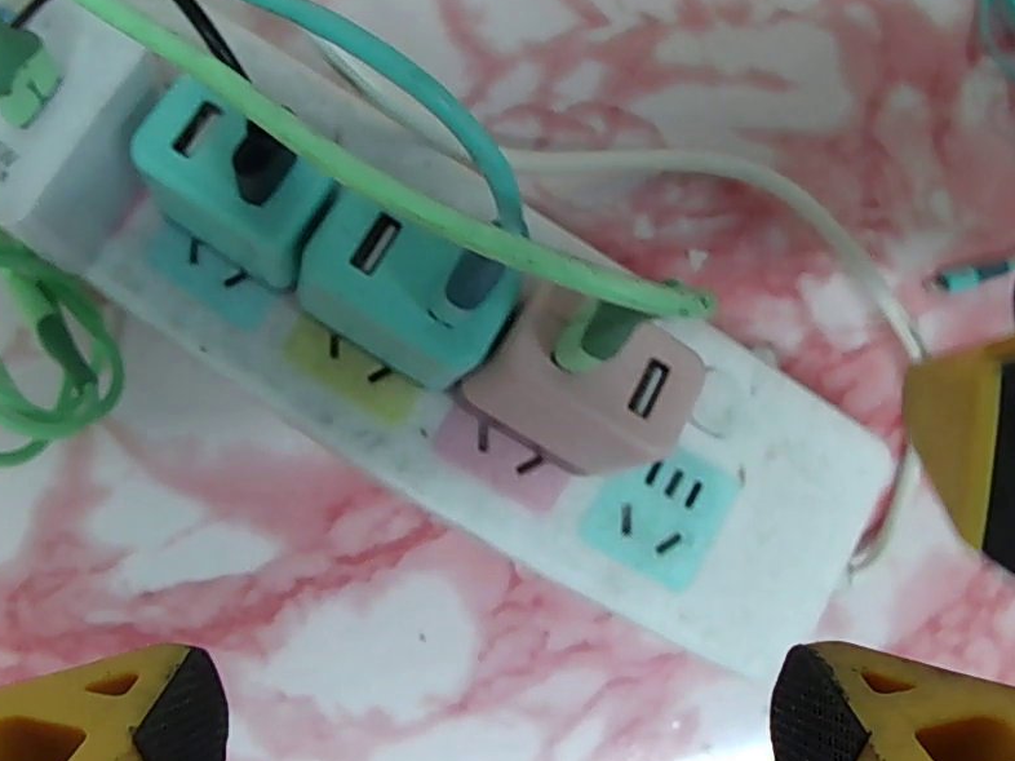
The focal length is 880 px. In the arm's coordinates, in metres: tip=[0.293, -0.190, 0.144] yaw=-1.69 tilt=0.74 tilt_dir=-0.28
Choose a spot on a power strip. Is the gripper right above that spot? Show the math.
Power strip: at (722, 547)
Where the gripper would land: (371, 564)
Offset right in the picture ~ 0.087 m
Offset up in the picture ~ 0.004 m
Picture right, in the arm's axes = (cos(yaw), sin(yaw)) = (cos(-1.69), sin(-1.69)) = (-0.119, -0.993)
Picture up, in the arm's axes = (-sin(yaw), cos(yaw)) = (0.993, -0.119)
Move = offset right * picture right + offset up * picture up = 0.087 * (-0.119, -0.993) + 0.004 * (0.993, -0.119) = (-0.006, -0.087) m
New position = tip + move = (0.293, -0.190) + (-0.006, -0.087) = (0.287, -0.277) m
Length of the move = sqrt((-0.006)**2 + (-0.087)**2) = 0.087 m
Lined up (within 0.02 m)? 0.087 >= 0.02, so no
